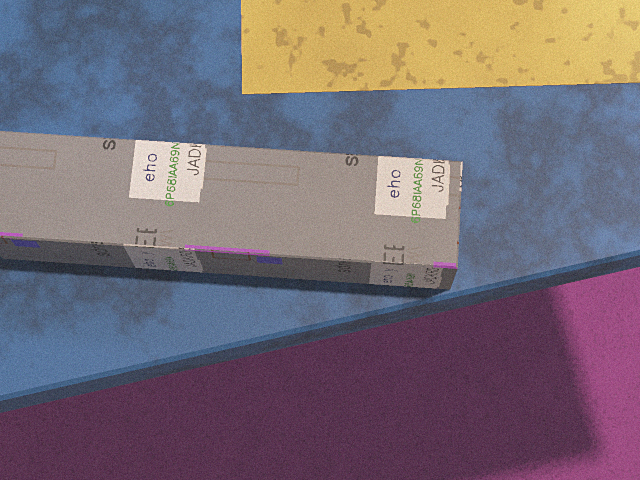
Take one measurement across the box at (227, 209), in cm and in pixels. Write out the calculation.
Real size ~ 5.7 cm
Endpoints: (224, 273), (232, 146)
Apparent size = sqrt((232 - 224)**2 + (273 - 146)**2) = 127 px
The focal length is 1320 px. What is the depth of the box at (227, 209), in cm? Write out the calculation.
Depth = focal length * real size / apparent size = 1320 * 5.7 / 127 = 59.2 cm
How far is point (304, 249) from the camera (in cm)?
55.3
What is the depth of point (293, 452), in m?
1.269
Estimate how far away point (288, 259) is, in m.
0.556
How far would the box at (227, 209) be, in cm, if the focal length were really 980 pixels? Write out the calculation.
Depth = focal length * real size / apparent size = 980 * 5.7 / 127 = 44.0 cm
